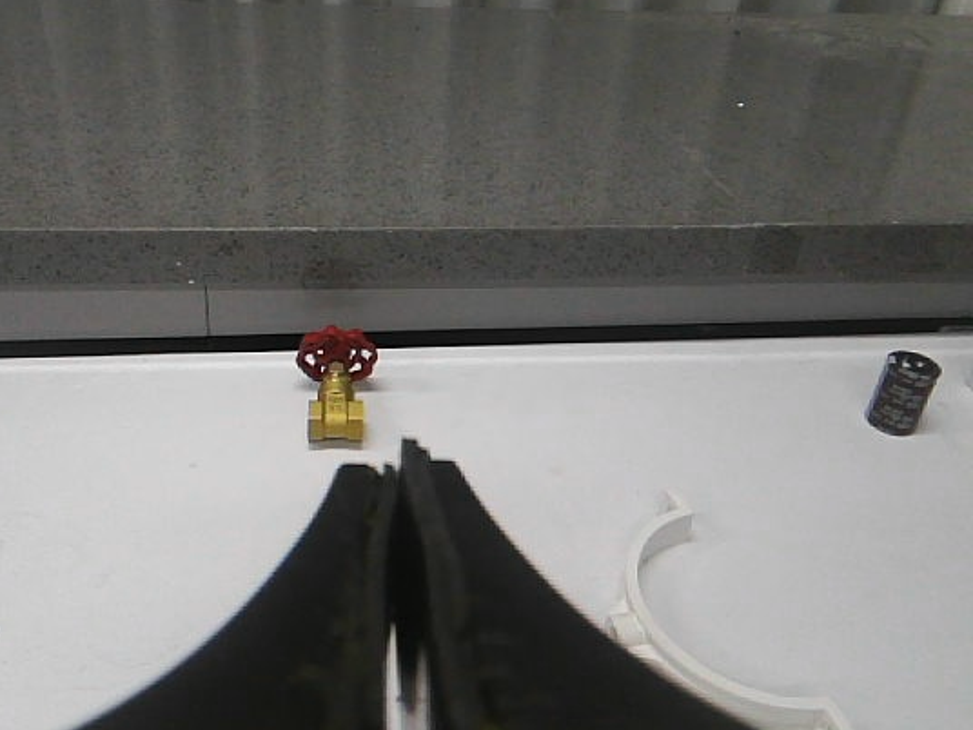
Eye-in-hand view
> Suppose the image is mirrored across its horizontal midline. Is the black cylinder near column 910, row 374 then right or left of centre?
right
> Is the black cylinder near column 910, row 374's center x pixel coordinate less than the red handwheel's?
no
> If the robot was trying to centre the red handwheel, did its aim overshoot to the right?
yes
